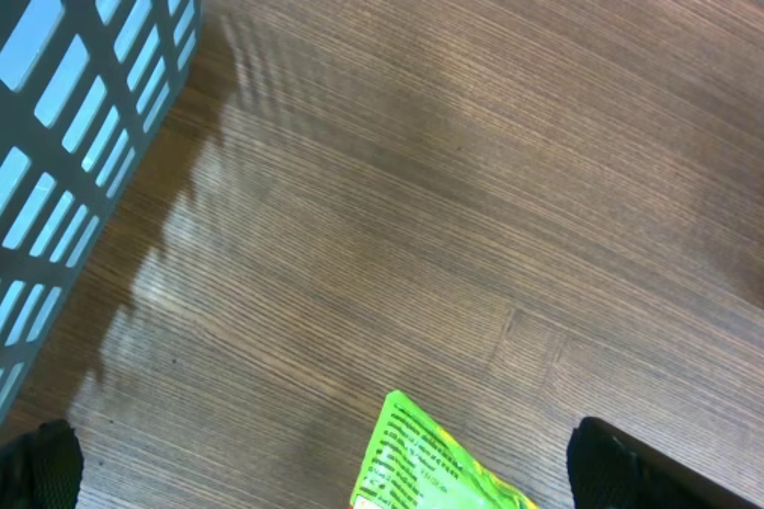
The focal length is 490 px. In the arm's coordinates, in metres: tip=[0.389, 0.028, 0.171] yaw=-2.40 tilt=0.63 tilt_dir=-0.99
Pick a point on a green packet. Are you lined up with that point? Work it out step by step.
Green packet: pixel (428, 497)
Spot straight below the gripper: (286, 385)
Error right in the picture ≈ 0.072 m
Error up in the picture ≈ -0.055 m
Picture right, in the arm's axes = (cos(yaw), sin(yaw)) = (cos(-2.40), sin(-2.40)) = (-0.737, -0.675)
Picture up, in the arm's axes = (-sin(yaw), cos(yaw)) = (0.675, -0.737)
Move = error right · picture right + error up · picture up = 0.072 · (-0.737, -0.675) + (-0.055) · (0.675, -0.737) = (-0.090, -0.008) m
New position = tip + move = (0.389, 0.028) + (-0.090, -0.008) = (0.299, 0.020) m
Length of the move = √((-0.090)² + (-0.008)²) = 0.090 m
Lined up (within 0.02 m)? 0.090 ≥ 0.02, so no
